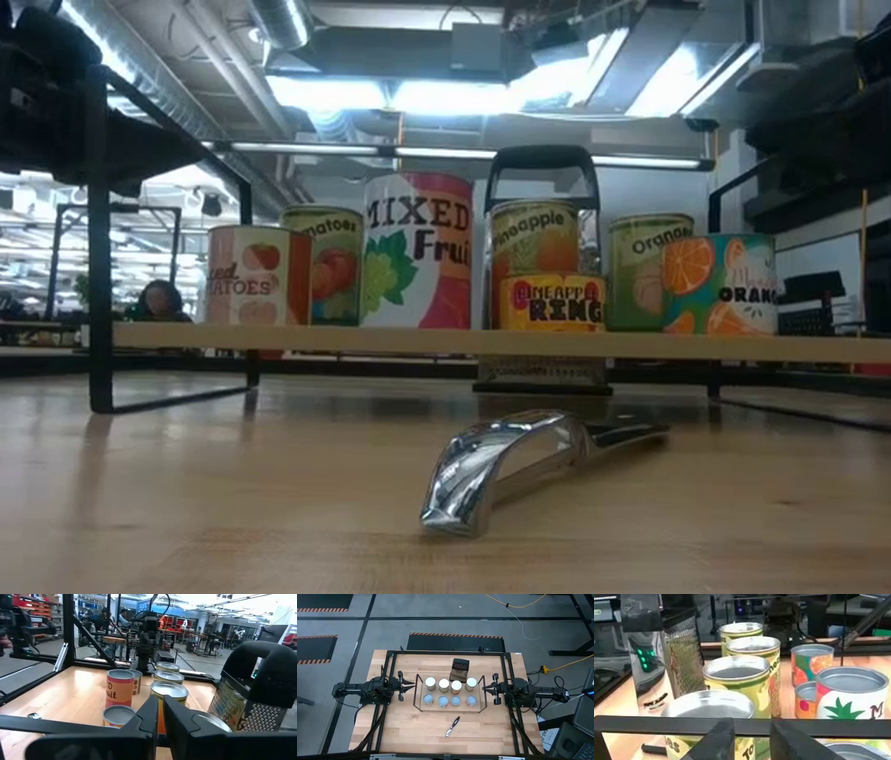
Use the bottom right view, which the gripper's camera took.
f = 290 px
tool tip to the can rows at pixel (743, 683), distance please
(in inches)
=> Close to 6.3 inches.
